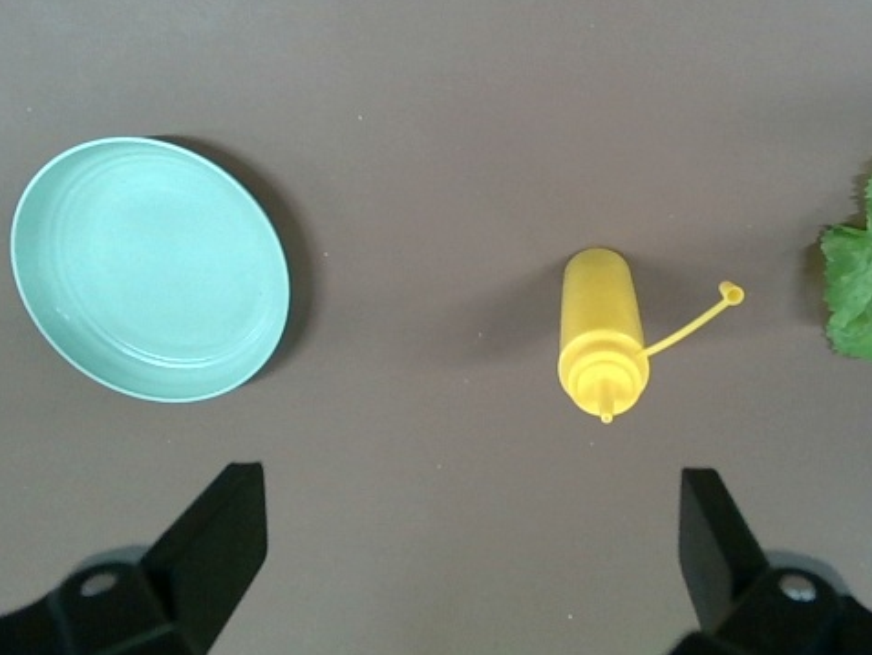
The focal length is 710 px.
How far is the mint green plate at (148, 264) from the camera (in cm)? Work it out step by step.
Actual span ≈ 19.7 cm
Edges: (46, 165), (253, 372)
Span in pixels = √((253 − 46)² + (372 − 165)²) = 293 px
Depth = focal length × actual span ÷ span in pixels = 710 × 19.7 ÷ 293 = 47.7 cm
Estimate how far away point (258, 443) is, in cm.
55.9
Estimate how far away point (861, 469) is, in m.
0.54
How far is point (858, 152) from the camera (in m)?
0.47
